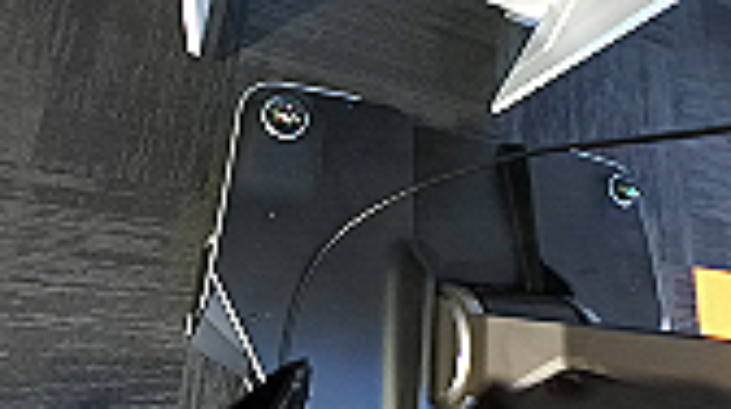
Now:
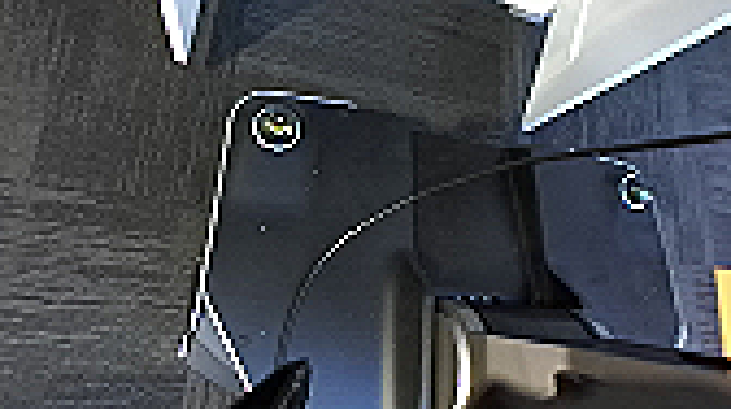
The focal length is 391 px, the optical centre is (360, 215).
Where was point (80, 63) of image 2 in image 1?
[84, 49]
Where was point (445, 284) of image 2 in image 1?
[444, 271]
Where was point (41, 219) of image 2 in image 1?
[41, 202]
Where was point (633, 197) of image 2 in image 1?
[620, 194]
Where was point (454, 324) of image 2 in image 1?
[454, 306]
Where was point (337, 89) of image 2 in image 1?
[338, 84]
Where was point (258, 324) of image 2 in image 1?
[264, 307]
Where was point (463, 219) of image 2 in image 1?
[460, 211]
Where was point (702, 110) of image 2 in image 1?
[687, 118]
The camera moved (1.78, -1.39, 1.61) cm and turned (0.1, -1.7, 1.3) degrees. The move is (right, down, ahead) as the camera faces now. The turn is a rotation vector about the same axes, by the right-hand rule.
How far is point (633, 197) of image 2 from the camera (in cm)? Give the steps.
Same point in image 1: (620, 194)
Lens distortion: small
Corrected for the turn = (620, 194) rotated by (-0.1, 1.7, -1.3) degrees = (636, 188)
Shift in y = 188 - 197 = -9 px, too small to triangulate
Estimated depth ~ 58.8 cm
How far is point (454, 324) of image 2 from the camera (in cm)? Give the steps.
Same point in image 1: (454, 306)
Lens distortion: small
Corrected for the turn = (454, 306) rotated by (-0.1, 1.7, -1.3) degrees = (468, 305)
Shift in y = 305 - 324 = -19 px
Pixels from centre = 305 - 215 = 90 px
Depth = (focal length * move down - pixels from centre * move ahead) / shift = (391 * (-1.39) - 90 * 1.61) / (-19) = (-543.49 - 144.9) / (-19) = -688.39 / (-19) = 36.2 cm
